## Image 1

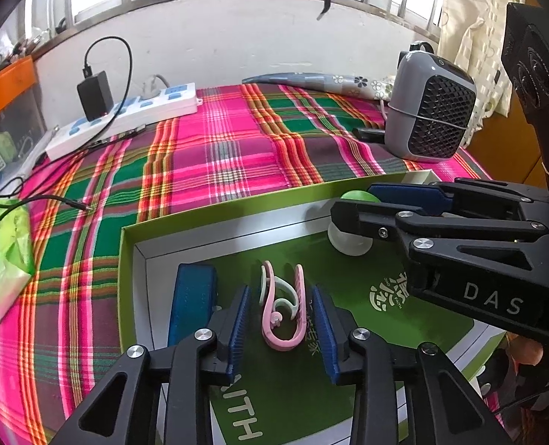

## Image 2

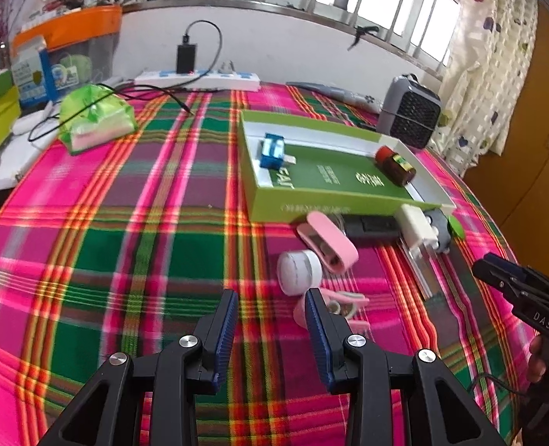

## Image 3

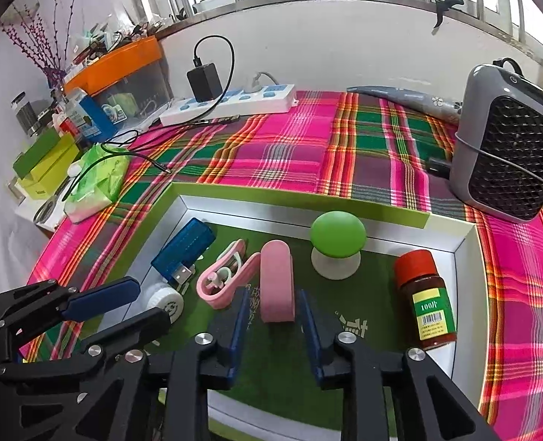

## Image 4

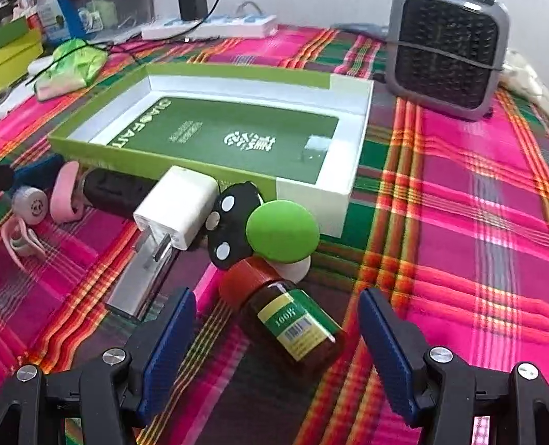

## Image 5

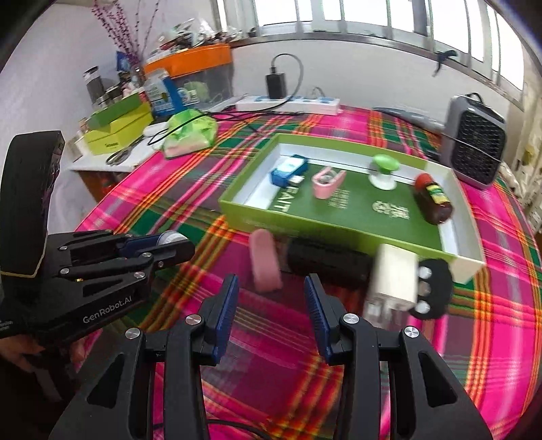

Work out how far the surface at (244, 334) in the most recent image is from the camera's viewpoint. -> 13.2 centimeters
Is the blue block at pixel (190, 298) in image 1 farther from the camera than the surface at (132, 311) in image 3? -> No
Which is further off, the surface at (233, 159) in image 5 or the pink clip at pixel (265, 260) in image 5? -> The surface at (233, 159) in image 5
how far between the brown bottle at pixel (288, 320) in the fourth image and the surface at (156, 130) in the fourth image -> 21.5 centimeters
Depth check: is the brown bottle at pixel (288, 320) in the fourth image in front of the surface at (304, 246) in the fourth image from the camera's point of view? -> Yes
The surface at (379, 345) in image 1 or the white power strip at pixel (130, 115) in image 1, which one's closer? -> The surface at (379, 345) in image 1
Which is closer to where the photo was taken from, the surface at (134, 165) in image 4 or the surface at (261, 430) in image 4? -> The surface at (261, 430) in image 4
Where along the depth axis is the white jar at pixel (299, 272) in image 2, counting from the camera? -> 13.4 centimeters
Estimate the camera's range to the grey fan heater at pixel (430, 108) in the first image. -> 17.2 centimeters
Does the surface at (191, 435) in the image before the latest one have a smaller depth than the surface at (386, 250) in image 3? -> Yes
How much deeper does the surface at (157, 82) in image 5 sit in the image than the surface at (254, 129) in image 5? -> 10.1 centimeters
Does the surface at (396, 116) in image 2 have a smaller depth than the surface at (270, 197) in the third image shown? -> No
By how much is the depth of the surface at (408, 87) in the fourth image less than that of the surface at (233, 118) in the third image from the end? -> 5.9 centimeters
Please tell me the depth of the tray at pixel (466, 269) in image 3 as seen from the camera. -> 11.0 centimeters
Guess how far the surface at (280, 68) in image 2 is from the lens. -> 59.4 centimeters
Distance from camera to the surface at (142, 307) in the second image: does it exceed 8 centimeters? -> Yes
